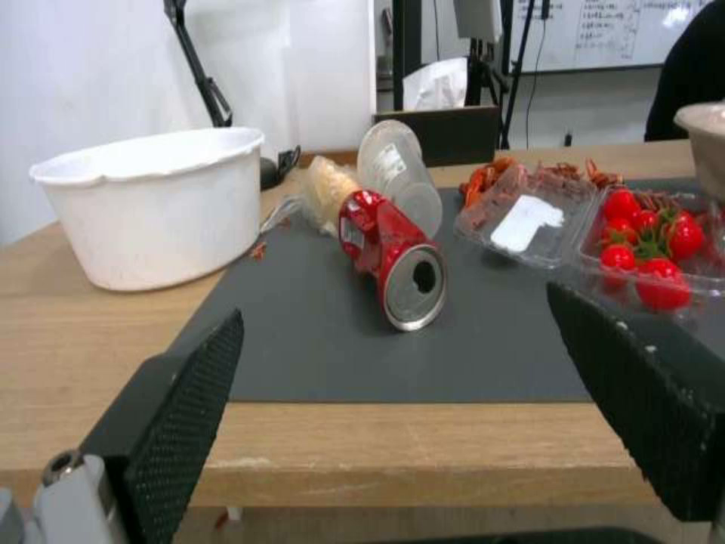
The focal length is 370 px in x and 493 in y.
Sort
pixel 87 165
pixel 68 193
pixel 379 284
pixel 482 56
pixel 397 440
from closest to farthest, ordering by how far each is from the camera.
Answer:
pixel 397 440
pixel 379 284
pixel 68 193
pixel 87 165
pixel 482 56

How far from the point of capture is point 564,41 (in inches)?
91.47

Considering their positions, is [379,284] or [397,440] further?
[379,284]

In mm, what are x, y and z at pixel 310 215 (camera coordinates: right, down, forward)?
(-60, -54, 444)

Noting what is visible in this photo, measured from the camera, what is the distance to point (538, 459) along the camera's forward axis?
18.4 cm

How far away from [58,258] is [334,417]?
435 millimetres

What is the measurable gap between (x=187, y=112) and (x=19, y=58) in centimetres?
34.7

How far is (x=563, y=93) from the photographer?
2590 mm

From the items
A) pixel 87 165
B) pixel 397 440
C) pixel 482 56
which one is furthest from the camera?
pixel 482 56

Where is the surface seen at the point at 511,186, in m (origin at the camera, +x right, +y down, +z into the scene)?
(0.185, -0.082, 0.450)

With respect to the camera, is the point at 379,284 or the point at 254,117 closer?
the point at 379,284

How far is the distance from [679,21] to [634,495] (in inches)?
121.18

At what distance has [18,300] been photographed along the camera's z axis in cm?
37.3

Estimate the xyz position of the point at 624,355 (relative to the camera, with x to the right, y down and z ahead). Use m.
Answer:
(0.062, 0.014, 0.085)

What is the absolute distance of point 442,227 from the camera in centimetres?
44.2

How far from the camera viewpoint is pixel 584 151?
0.72m

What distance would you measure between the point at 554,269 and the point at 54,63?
3.194ft

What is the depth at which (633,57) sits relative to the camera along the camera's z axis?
235.1 cm

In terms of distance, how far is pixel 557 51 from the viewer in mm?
2344

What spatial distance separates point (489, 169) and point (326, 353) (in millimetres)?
342

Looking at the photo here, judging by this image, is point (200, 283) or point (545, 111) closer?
point (200, 283)

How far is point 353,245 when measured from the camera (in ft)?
1.16

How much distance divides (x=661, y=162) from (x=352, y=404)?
2.259 feet
